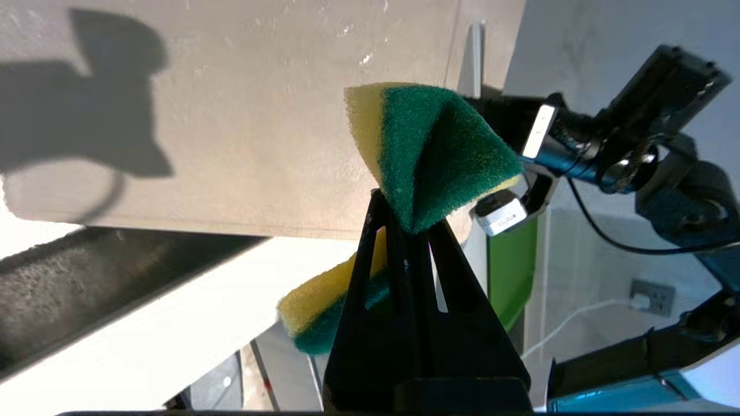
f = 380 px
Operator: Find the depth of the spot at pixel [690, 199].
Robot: 324mm
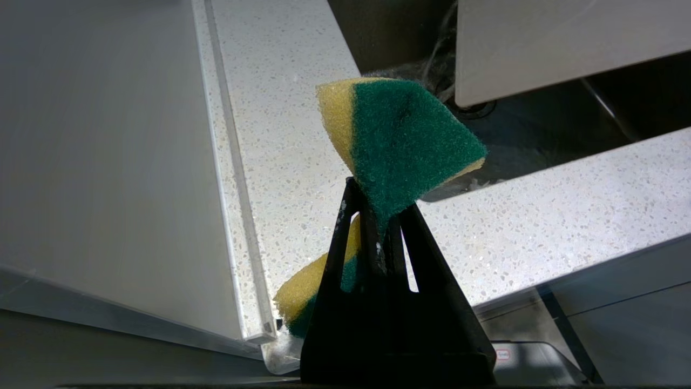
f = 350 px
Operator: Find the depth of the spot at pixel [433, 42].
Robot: 694mm
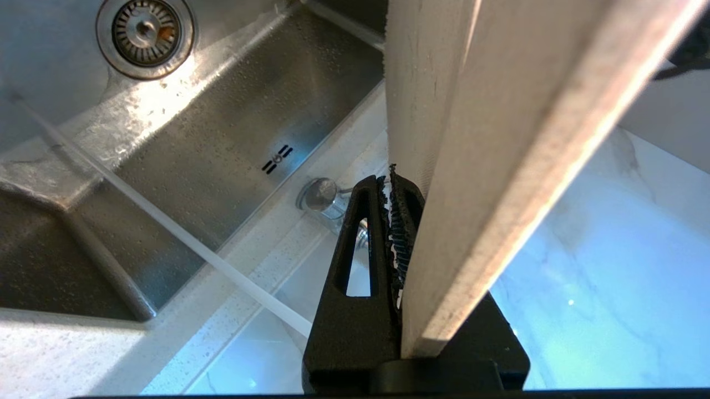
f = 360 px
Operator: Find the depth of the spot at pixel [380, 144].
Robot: 597mm
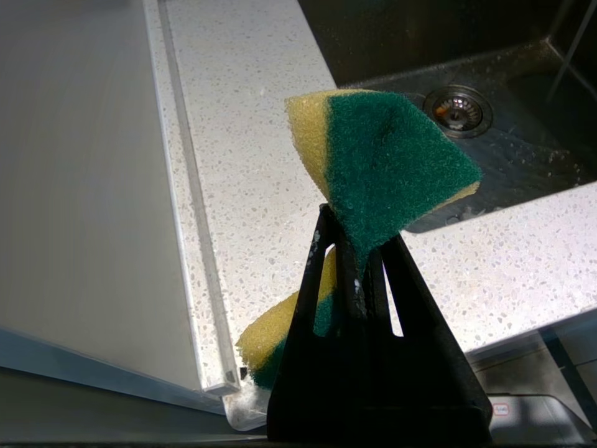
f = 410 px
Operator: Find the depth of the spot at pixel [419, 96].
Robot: 712mm
